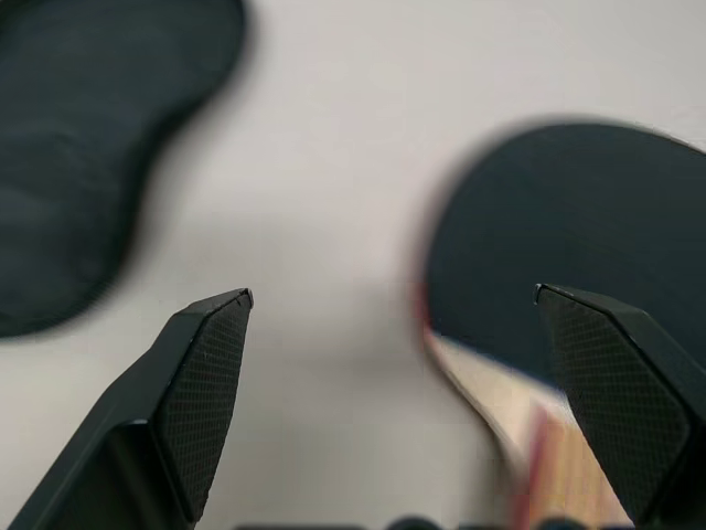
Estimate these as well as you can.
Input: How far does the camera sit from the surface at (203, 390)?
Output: 2.9 in
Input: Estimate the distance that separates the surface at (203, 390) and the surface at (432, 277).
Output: 5.2 in
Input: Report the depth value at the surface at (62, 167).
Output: 7.8 in
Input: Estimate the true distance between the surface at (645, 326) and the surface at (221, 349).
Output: 3.0 in
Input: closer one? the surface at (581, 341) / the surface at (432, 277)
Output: The surface at (581, 341)
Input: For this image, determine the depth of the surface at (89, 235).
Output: 7.2 in
